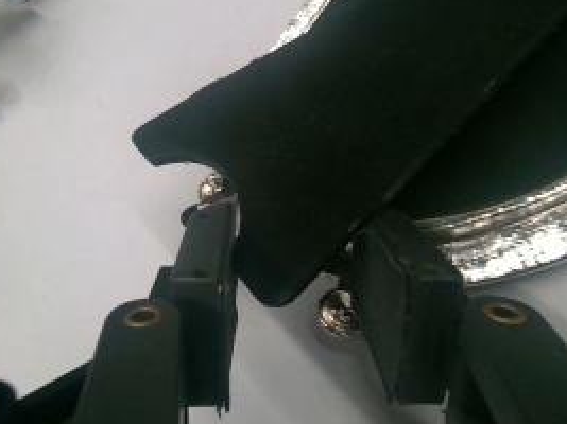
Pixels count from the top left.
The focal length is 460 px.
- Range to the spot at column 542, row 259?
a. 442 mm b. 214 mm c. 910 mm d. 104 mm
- d.
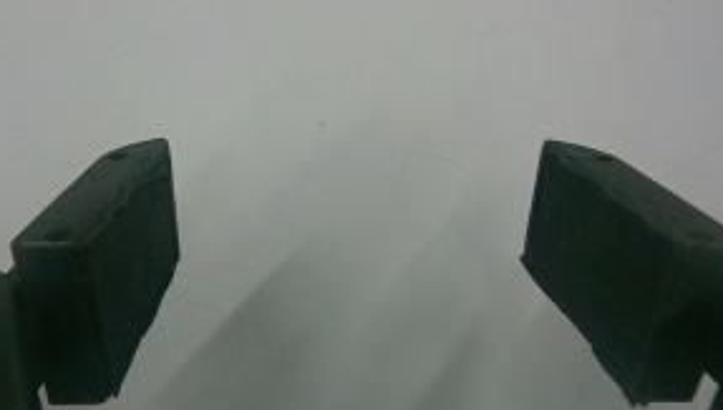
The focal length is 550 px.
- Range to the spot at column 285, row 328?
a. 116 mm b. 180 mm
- a.
